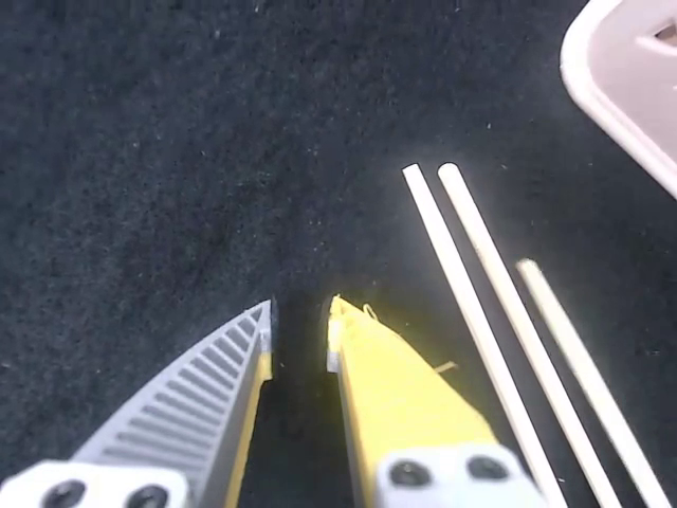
Distance of the spot at pixel 80,254 from the lens? Report lengths in centimeters. 12.6
Distance of the spot at pixel 670,419 from the lens? Report lengths in centimeters. 15.4
Distance of the spot at pixel 514,151 from the lens? Report lengths in centimeters. 14.8
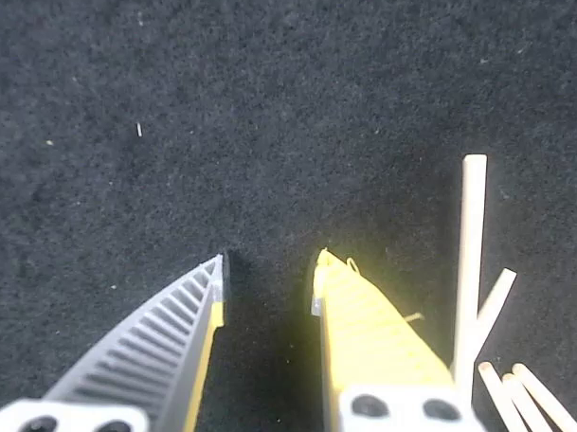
Distance of the spot at pixel 382,154 from the lens? Report lengths in centimeters. 12.2
Distance of the spot at pixel 457,272 from the lens? Report lengths in centimeters. 14.1
Distance of the spot at pixel 327,241 from the lens? Report lengths in centimeters. 12.8
